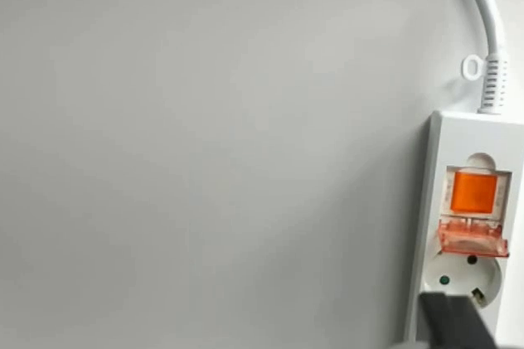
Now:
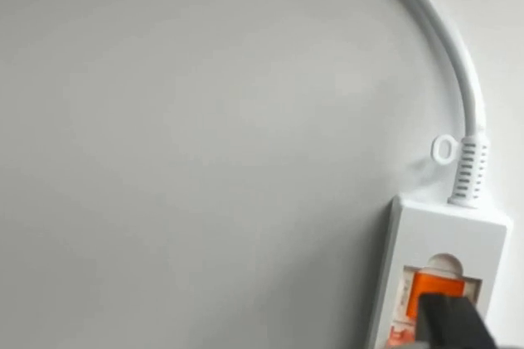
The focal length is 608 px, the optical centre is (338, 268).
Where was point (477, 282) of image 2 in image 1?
[508, 174]
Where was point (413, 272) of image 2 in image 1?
[454, 171]
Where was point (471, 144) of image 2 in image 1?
[494, 61]
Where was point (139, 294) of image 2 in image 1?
[219, 220]
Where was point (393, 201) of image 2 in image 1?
[431, 117]
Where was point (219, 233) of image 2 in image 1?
[283, 160]
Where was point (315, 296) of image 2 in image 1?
[368, 207]
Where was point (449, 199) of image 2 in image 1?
[479, 109]
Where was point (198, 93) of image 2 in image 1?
[257, 40]
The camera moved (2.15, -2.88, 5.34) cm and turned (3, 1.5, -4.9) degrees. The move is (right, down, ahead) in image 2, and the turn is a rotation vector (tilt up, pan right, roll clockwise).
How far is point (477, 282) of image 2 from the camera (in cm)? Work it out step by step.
Same point in image 1: (508, 174)
Lens distortion: small
Corrected for the turn = (508, 174) rotated by (-3, -1.5, 4.9) degrees = (496, 221)
Disparity in y = 221 - 282 = -61 px
Pixels from centre = 221 - 268 = -47 px
Depth = (focal length × move down - pixels from centre × move ahead) / disparity = (608 × (-2.88) - (-47) × 5.34) / (-61) = (-1751.04 - (-250.98)) / (-61) = -1500.06 / (-61) = 24.6 cm
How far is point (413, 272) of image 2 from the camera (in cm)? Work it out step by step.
Same point in image 1: (454, 171)
Lens distortion: small
Corrected for the turn = (454, 171) rotated by (-3, -1.5, 4.9) degrees = (443, 213)
Disparity in y = 213 - 272 = -59 px
Pixels from centre = 213 - 268 = -55 px
Depth = (focal length × move down - pixels from centre × move ahead) / disparity = (608 × (-2.88) - (-55) × 5.34) / (-59) = (-1751.04 - (-293.7)) / (-59) = -1457.34 / (-59) = 24.7 cm
